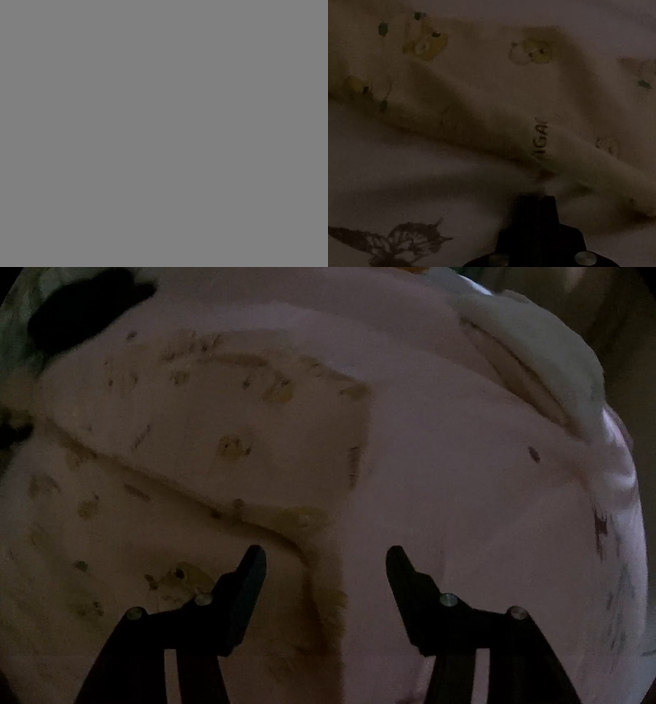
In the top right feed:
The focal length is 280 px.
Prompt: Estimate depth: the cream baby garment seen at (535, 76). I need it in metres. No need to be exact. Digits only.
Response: 0.13

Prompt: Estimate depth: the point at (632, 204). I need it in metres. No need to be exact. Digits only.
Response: 0.11

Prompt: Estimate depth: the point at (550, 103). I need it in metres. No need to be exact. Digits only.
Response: 0.12

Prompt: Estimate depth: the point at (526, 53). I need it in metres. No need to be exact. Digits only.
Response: 0.13

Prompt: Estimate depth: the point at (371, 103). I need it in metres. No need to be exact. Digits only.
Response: 0.12

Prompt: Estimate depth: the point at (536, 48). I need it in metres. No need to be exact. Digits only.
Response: 0.13

